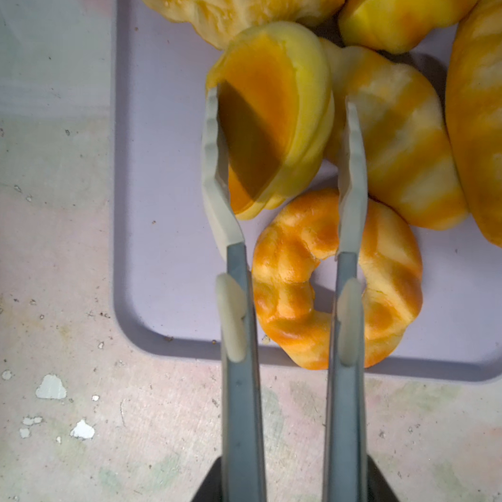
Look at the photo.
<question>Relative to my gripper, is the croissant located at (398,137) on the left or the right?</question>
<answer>Right</answer>
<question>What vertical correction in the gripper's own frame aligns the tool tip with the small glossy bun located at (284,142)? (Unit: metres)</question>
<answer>0.078 m up</answer>
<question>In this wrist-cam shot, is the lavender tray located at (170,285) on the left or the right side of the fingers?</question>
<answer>Left</answer>
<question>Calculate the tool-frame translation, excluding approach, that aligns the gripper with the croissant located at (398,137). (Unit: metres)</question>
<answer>0.060 m right and 0.078 m up</answer>
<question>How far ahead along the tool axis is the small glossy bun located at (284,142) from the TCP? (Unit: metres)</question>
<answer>Approx. 0.077 m</answer>
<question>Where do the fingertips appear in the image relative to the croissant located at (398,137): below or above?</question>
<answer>Below</answer>
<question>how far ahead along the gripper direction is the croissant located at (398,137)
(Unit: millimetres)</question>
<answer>Approx. 123 mm</answer>
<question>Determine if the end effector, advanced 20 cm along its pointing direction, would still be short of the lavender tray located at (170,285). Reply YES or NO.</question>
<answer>NO</answer>
